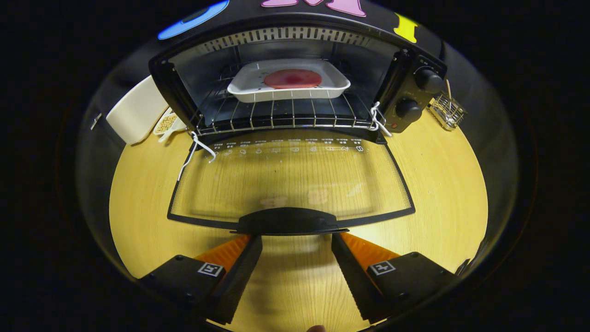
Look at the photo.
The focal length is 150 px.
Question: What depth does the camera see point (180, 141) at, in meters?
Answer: 0.211

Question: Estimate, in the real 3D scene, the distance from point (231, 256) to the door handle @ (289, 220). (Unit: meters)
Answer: 0.061

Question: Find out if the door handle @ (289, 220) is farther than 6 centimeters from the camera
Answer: yes

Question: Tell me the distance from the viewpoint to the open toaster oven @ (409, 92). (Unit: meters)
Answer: 0.123

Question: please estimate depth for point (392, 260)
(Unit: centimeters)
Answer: 6.6

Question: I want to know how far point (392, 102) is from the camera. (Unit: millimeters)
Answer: 146

